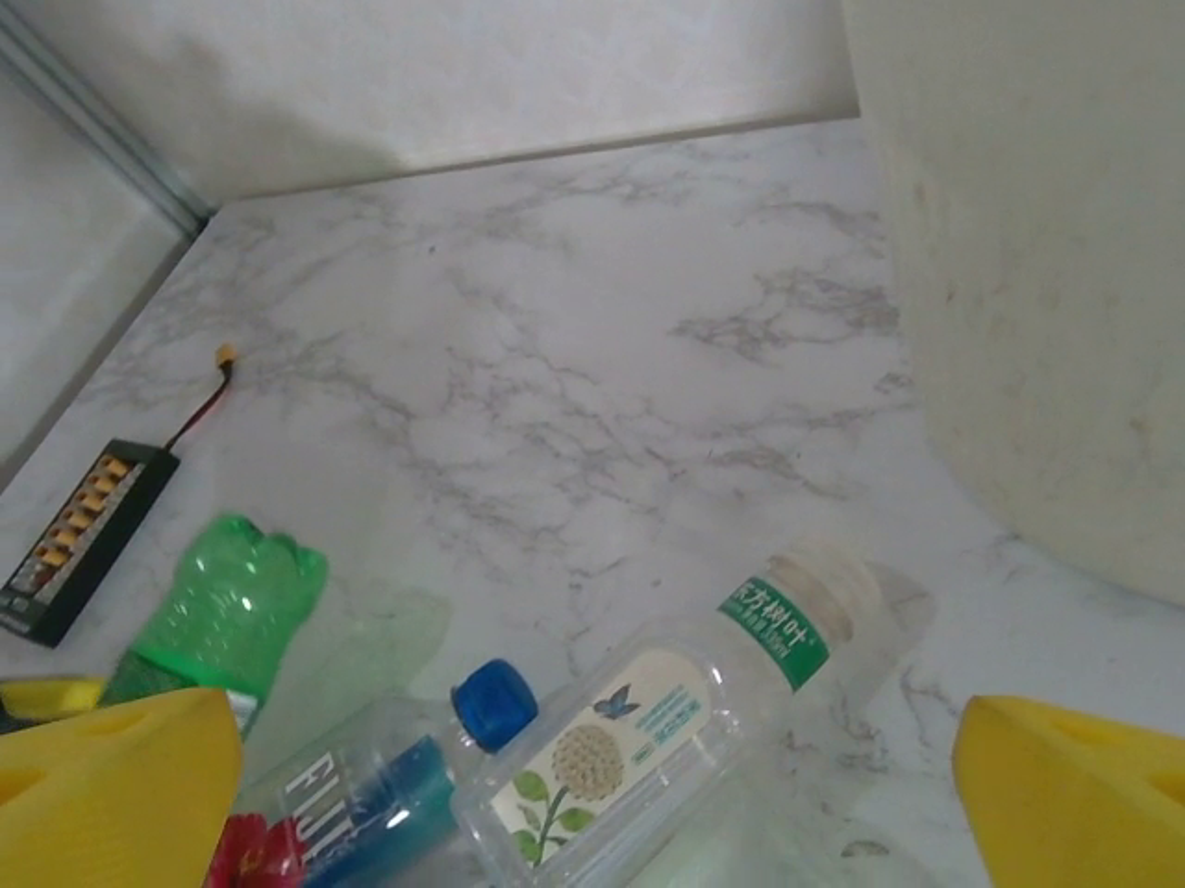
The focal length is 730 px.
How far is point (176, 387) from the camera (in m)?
0.578
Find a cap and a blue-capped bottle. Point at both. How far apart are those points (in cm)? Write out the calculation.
Cap: at (495, 703), depth: about 27.5 cm
Blue-capped bottle: at (356, 805), depth: about 26.3 cm
Difference across the image: about 5.9 cm
Depth difference = 27.5 - 26.3 = 1.2 cm
Distance = sqrt(difference across the image^2 + depth difference^2) = sqrt(5.9^2 + 1.2^2) = 6.0 cm
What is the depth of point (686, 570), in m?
0.321
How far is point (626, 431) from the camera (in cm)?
37.6
